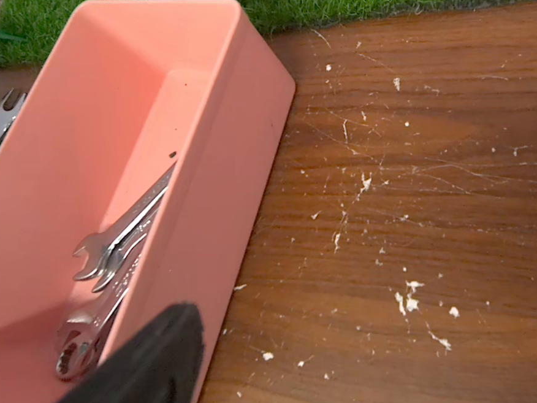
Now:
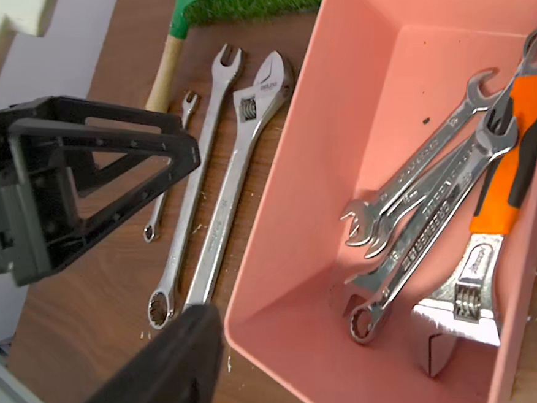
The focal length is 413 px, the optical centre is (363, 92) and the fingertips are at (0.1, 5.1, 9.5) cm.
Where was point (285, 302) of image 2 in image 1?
out of view
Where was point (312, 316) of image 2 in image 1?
[25, 360]
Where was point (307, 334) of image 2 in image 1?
[9, 377]
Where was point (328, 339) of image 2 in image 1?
[37, 380]
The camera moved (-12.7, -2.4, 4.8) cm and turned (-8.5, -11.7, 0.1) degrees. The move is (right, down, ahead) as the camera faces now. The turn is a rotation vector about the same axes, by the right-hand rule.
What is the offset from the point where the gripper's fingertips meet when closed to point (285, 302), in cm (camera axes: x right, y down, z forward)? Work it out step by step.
In image 1: out of view, so can't triangulate
Estimated depth ≈ 26.8 cm
Right of the camera ≈ -5.1 cm
Down from the camera ≈ 12.7 cm
From the fingertips = (right, down, depth) − fingertips = (-5.1, 12.7, 26.8) − (0.1, 5.1, 9.5) = (-5.2, 7.6, 17.3) cm
Between the fingers? no
